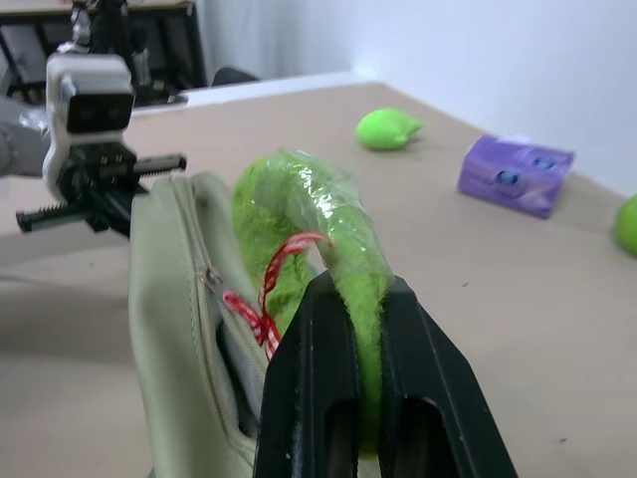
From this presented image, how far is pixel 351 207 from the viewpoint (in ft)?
0.29

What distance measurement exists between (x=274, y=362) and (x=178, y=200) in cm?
17.1

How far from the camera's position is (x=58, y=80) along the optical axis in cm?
25.9

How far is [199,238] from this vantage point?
0.19 metres

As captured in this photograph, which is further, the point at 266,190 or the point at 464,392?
the point at 266,190

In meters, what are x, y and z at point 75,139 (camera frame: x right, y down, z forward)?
(-0.172, -0.071, 0.281)

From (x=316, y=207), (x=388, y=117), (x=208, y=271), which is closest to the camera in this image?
(x=316, y=207)

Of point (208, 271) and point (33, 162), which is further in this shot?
point (33, 162)

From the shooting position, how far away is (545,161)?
469mm

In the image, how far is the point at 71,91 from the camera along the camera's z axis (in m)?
0.25

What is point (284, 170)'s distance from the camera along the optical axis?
0.378 feet

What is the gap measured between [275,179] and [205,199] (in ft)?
0.40

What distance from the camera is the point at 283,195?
113 millimetres

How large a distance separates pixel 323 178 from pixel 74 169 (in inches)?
10.19

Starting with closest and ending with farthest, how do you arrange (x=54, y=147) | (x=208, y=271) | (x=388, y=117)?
(x=208, y=271) < (x=54, y=147) < (x=388, y=117)

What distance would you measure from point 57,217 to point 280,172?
0.811ft

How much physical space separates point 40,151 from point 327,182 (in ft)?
1.06

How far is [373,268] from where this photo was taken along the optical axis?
75 mm

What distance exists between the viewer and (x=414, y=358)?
0.06m

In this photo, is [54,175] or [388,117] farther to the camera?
[388,117]

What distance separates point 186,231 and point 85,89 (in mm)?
145

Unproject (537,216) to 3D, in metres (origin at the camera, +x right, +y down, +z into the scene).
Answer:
(0.273, -0.027, 0.474)

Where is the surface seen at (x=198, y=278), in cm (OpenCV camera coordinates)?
(-5.0, 1.7, 17.1)
